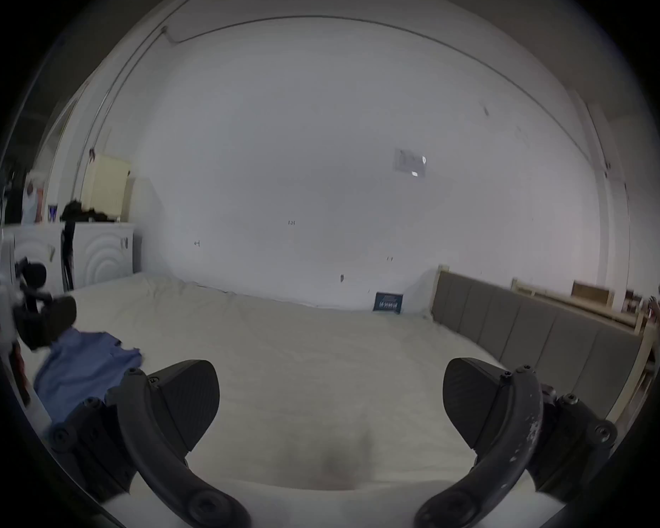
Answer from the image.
estimated depth of the surface at (285, 227) = 1.163 m.
camera depth of the surface at (257, 105) = 1.060 m.
distance camera to the surface at (186, 168) = 1.104 m.
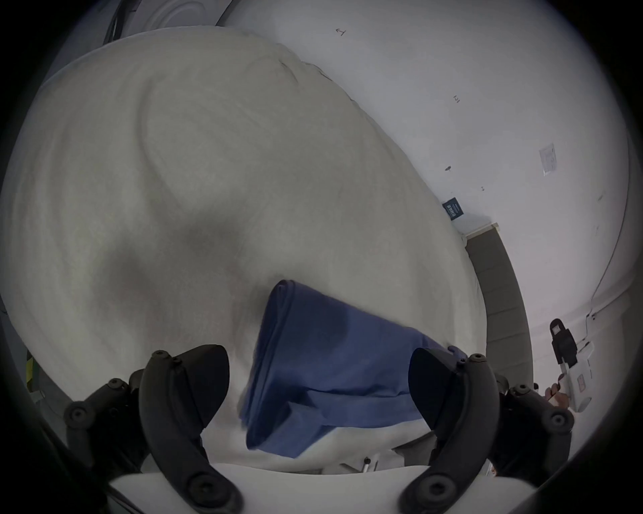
estimated depth of the surface at (463, 294) = 0.627 m.
camera depth of the surface at (445, 280) = 0.501 m.
distance camera to the surface at (312, 94) = 0.389 m.
